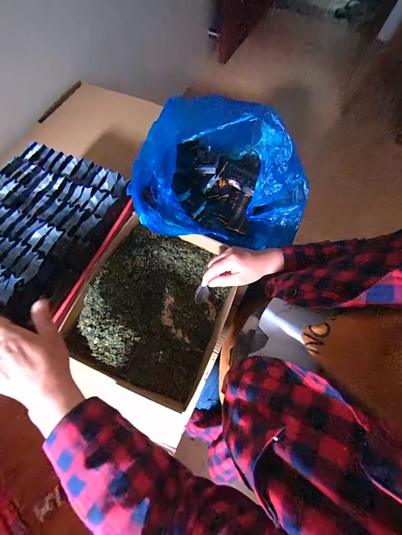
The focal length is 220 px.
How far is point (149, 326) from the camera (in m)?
0.42
